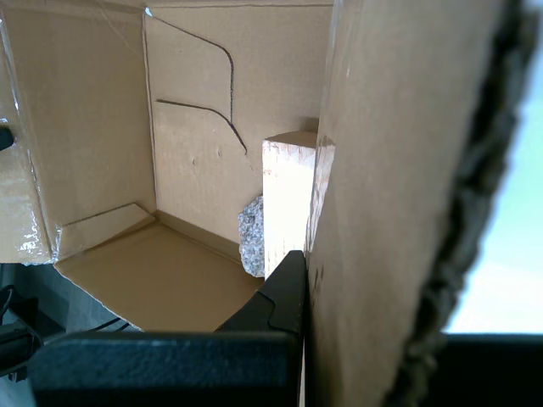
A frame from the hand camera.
depth at the surface at <218, 343> (cm): 3.3
camera range to the surface at <170, 64> (cm): 28.0
the surface at <276, 272> camera range (cm): 8.5
